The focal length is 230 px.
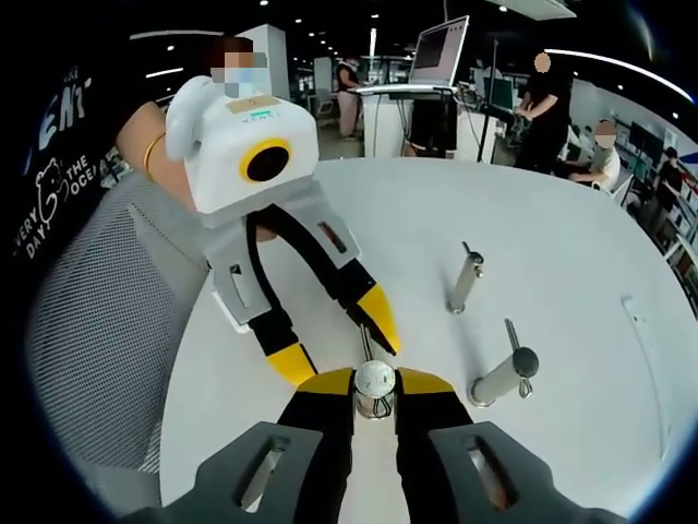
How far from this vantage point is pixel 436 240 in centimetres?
26.7

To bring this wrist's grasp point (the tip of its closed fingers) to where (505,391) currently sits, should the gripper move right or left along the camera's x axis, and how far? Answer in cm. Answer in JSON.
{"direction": "right", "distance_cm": 8.3}

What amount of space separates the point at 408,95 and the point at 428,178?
32.2 cm

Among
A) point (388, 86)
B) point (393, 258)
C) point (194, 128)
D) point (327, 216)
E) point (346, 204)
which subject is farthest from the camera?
point (388, 86)

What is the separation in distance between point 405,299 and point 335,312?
0.211 feet

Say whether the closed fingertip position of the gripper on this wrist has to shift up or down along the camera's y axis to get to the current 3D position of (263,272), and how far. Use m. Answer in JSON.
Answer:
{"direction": "up", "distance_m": 0.059}

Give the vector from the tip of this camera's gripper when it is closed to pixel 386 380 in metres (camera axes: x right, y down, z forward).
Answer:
(0.007, -0.007, -0.024)

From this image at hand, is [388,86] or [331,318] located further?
[388,86]

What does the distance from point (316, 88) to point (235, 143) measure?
5.18 meters

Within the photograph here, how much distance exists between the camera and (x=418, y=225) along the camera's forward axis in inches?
11.34

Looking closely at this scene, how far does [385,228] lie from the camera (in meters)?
0.28

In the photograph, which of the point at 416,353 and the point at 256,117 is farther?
the point at 416,353

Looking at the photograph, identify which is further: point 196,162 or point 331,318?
point 331,318

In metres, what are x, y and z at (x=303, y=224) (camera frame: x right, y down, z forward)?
(-0.038, -0.027, 0.142)

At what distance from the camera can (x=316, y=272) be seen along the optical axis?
0.15m

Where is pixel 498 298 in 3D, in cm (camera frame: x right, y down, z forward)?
(13.6, 3.1, 20.2)

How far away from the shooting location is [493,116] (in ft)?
4.54

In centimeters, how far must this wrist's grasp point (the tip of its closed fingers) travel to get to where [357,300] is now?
4.5

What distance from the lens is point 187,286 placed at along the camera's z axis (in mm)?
229

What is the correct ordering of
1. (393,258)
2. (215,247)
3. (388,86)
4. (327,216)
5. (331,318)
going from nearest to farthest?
(215,247) → (327,216) → (331,318) → (393,258) → (388,86)

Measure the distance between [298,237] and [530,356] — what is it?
0.513ft

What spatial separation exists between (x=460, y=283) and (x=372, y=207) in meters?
0.19

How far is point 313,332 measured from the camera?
0.610 ft

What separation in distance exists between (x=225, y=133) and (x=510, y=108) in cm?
189.8

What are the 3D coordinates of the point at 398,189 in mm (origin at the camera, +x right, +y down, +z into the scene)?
(57, -127, 360)

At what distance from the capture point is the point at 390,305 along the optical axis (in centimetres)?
20.4

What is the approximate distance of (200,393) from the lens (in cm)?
13.8
